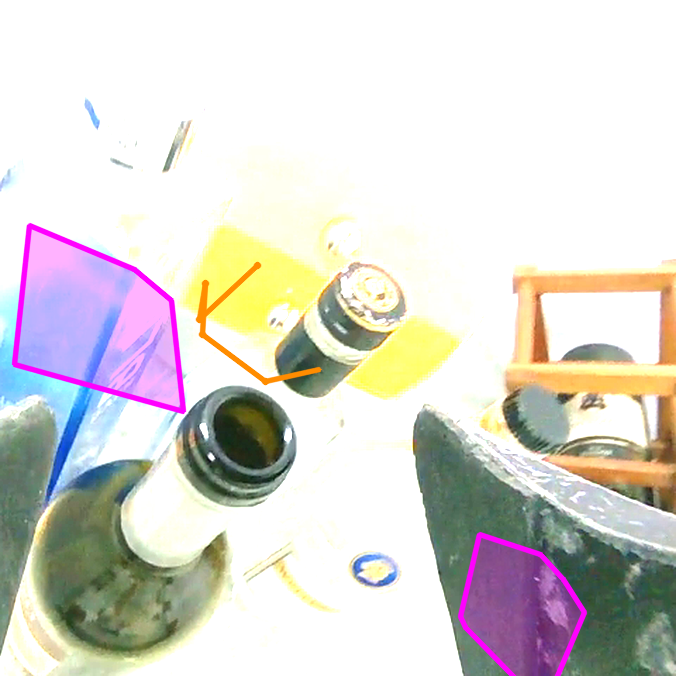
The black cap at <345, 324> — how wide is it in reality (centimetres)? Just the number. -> 3.0
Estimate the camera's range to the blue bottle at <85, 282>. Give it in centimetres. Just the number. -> 19.9
